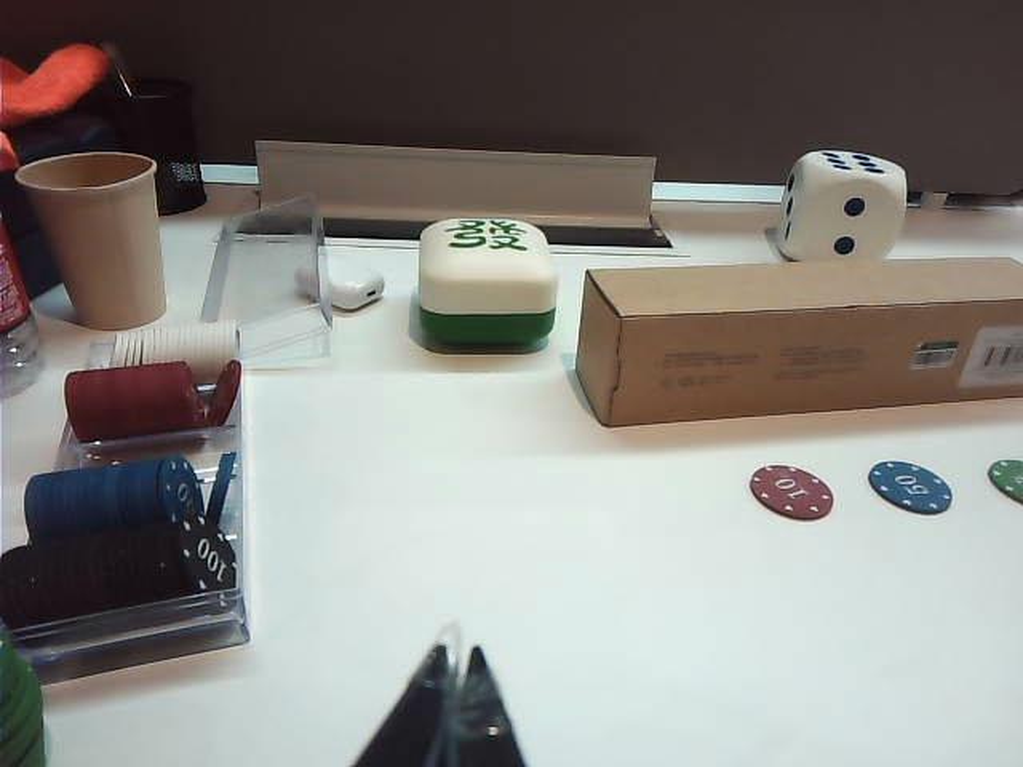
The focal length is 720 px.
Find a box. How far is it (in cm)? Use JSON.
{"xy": [800, 339], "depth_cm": 39.3}
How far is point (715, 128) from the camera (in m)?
0.709
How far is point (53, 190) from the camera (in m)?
0.406
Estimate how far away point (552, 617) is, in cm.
28.4
